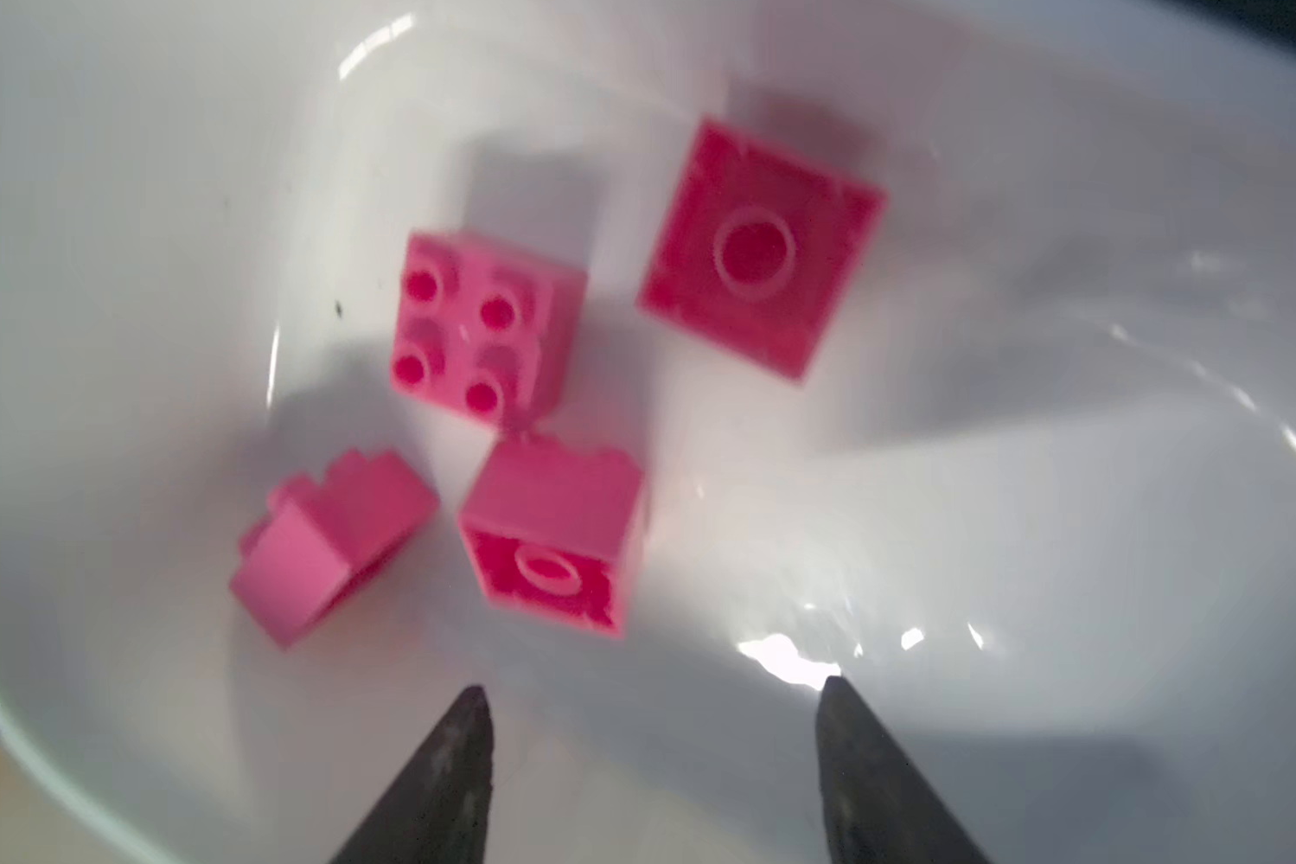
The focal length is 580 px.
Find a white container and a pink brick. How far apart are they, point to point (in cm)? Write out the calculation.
White container: at (1096, 500), depth ≈ 11.1 cm
Pink brick: at (768, 230), depth ≈ 9.3 cm
Offset across the image ≈ 7.9 cm
Depth offset = 11.1 - 9.3 = 1.8 cm
Straight-line distance = √(offset across the image² + depth offset²) = √(7.9² + 1.8²) = 8.1 cm
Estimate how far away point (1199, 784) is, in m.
0.114
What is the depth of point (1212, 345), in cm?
9.7
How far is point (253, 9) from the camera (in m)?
0.104
